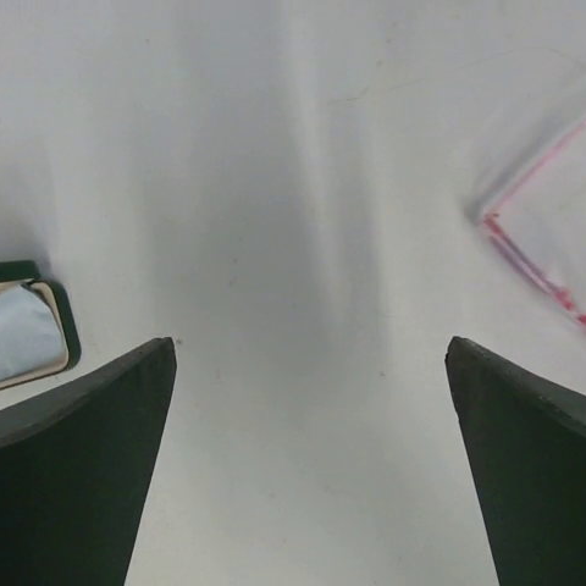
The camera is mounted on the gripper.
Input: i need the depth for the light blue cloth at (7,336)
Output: 36.1cm
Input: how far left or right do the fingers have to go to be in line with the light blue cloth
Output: left by 23.2cm
